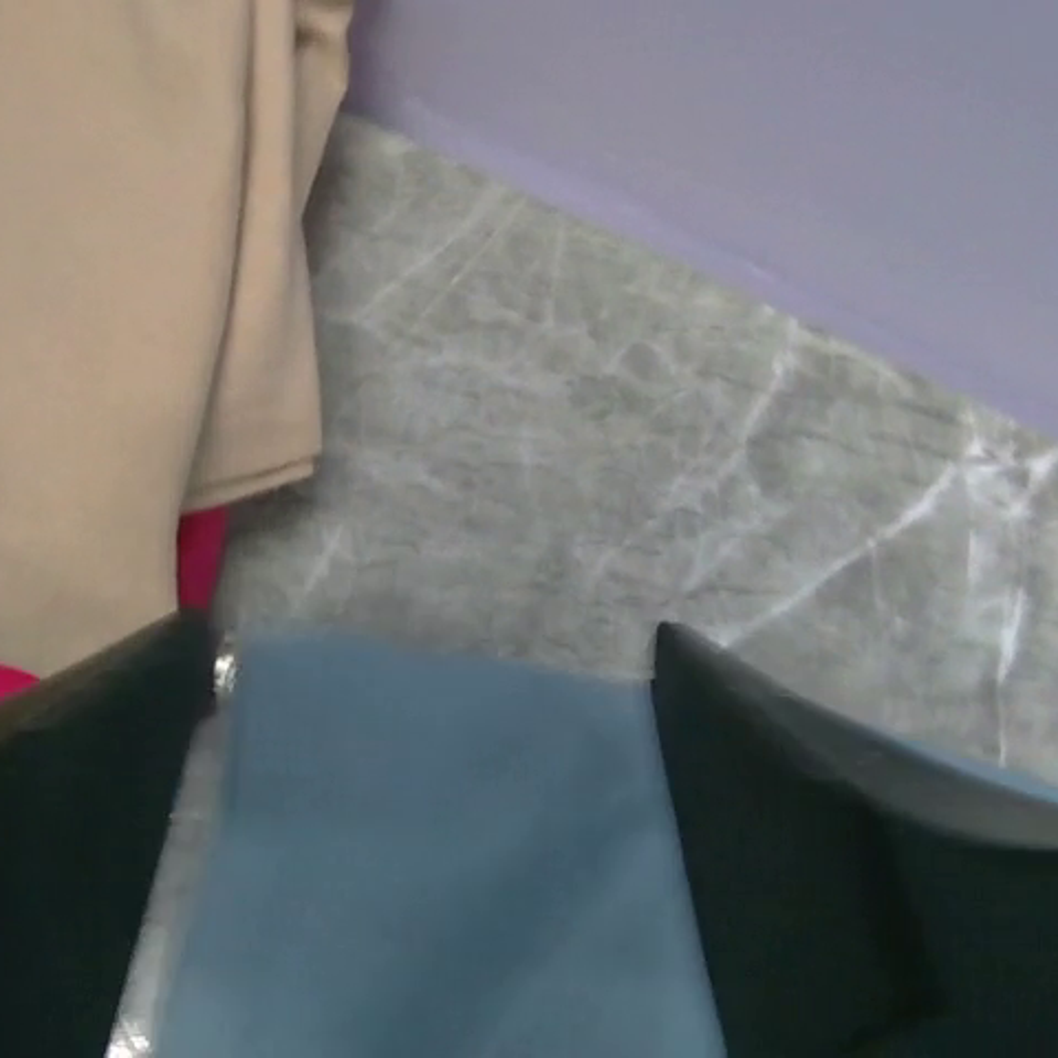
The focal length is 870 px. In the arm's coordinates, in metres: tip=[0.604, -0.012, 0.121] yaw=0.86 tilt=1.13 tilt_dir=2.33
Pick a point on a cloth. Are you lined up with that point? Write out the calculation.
Cloth: at (38, 347)
Where the gripper would land if lowered straight down: (369, 676)
Error right in the picture ≈ -0.076 m
Error up in the picture ≈ 0.060 m
Picture right, in the arm's axes = (cos(yaw), sin(yaw)) = (cos(0.86), sin(0.86)) = (0.652, 0.758)
Picture up, in the arm's axes = (-sin(yaw), cos(yaw)) = (-0.758, 0.652)
Move = error right * picture right + error up * picture up = -0.076 * (0.652, 0.758) + 0.060 * (-0.758, 0.652) = (-0.095, -0.018) m
Goal = tip + move = (0.604, -0.012) + (-0.095, -0.018) = (0.509, -0.030) m
Length of the move = sqrt((-0.095)^2 + (-0.018)^2) = 0.097 m
Lined up (within 0.02 m)? 0.097 >= 0.02, so no
